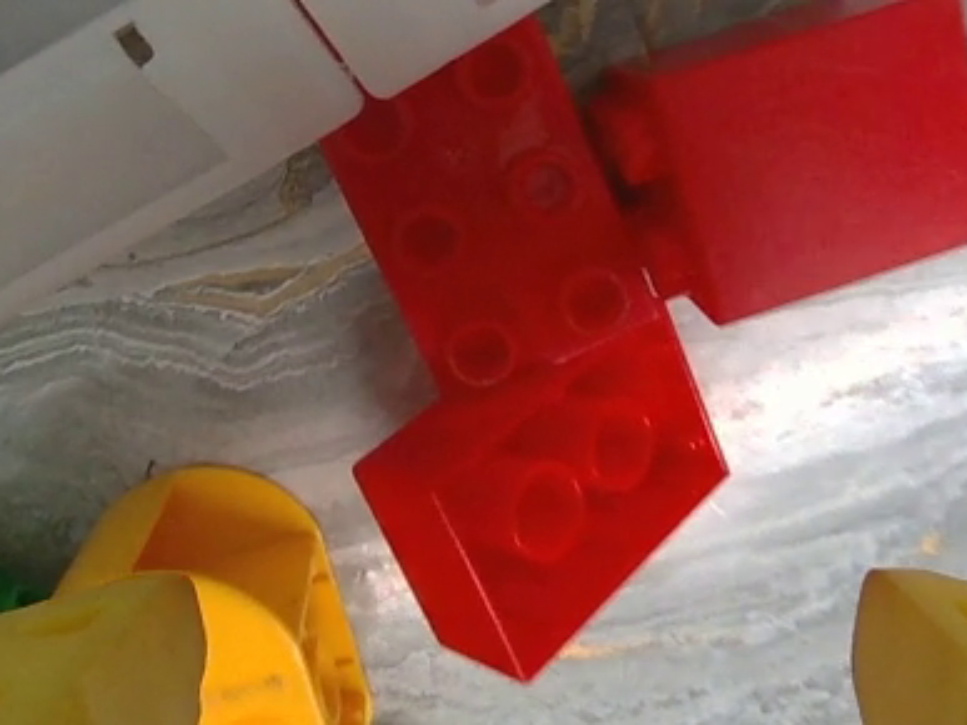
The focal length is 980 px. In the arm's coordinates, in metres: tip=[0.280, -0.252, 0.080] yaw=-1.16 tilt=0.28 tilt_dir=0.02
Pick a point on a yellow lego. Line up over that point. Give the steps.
Yellow lego: at (238, 588)
Spot straight below the gripper: (495, 479)
Error right in the picture ≈ -0.032 m
Error up in the picture ≈ -0.011 m
Picture right, in the arm's axes = (cos(yaw), sin(yaw)) = (cos(-1.16), sin(-1.16)) = (0.399, -0.917)
Picture up, in the arm's axes = (-sin(yaw), cos(yaw)) = (0.917, 0.399)
Move = error right × picture right + error up × picture up = -0.032 × (0.399, -0.917) + (-0.011) × (0.917, 0.399) = (-0.023, 0.025) m
Target = tip + move = (0.280, -0.252) + (-0.023, 0.025) = (0.257, -0.227) m
Distance to move = √((-0.023)² + 0.025²) = 0.034 m
Lined up already (within 0.02 m)? 0.034 ≥ 0.02, so no
